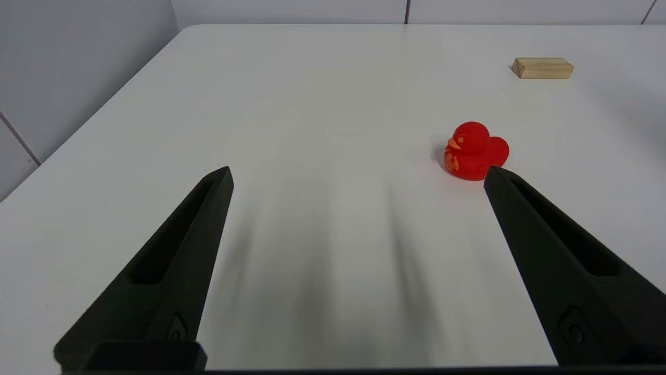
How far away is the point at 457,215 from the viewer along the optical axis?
241 millimetres

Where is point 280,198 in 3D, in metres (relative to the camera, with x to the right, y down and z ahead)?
(-0.044, 0.005, 0.255)

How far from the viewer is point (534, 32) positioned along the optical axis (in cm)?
54.4

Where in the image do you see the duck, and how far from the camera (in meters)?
(474,152), 0.254 meters

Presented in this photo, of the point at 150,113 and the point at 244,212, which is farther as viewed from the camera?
the point at 150,113

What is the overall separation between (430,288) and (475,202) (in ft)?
0.285

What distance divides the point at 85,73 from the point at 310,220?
0.307 m

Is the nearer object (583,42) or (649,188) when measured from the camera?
(649,188)

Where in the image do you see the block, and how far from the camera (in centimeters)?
(542,67), 40.3 centimeters

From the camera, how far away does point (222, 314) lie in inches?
7.32

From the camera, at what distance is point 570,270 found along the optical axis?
77 millimetres

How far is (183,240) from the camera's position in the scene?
8.5 centimetres

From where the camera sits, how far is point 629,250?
0.218 meters

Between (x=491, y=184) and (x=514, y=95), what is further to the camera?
(x=514, y=95)

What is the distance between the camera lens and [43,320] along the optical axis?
0.601ft

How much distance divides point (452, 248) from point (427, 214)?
1.27 inches

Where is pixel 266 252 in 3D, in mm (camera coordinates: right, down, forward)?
(-47, 39, 218)

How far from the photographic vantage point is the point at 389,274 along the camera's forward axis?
0.674 feet

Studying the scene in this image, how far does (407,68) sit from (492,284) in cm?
31.6
